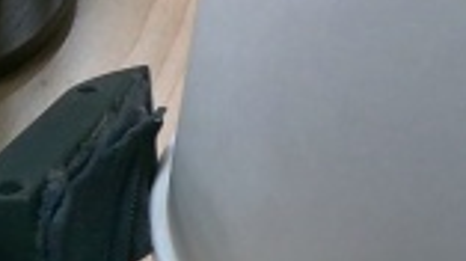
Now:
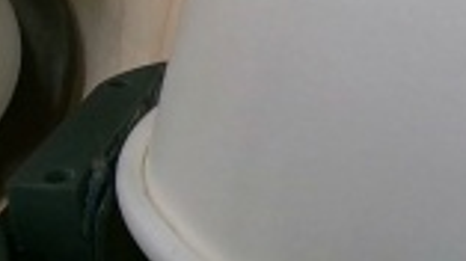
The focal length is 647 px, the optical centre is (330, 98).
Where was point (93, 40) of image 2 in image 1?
out of view
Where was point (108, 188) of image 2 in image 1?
on the gripper
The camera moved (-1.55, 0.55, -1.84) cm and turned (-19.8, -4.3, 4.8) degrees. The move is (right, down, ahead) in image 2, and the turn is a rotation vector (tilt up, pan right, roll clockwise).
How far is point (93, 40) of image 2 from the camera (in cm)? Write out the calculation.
Same point in image 1: out of view, so can't triangulate
Depth by eye ≈ 20.1 cm
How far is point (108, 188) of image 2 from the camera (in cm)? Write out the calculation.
Same point in image 1: it moves with the camera, so can't triangulate
Depth by eye ≈ 7.4 cm
